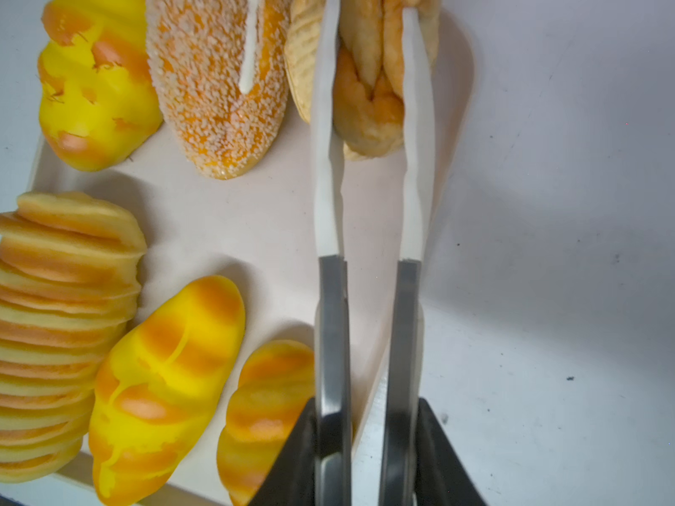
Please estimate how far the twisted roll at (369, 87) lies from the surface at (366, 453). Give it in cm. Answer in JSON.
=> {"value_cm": 18.8}
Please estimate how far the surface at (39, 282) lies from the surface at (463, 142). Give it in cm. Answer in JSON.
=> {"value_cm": 22.9}
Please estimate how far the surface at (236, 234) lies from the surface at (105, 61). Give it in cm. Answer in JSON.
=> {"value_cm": 9.5}
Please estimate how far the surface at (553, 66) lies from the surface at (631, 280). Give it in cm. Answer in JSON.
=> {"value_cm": 12.6}
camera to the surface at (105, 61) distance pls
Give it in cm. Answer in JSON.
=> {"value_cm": 14.4}
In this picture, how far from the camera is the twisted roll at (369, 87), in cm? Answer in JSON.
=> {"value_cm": 9.0}
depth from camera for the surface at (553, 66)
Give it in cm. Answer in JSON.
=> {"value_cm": 15.2}
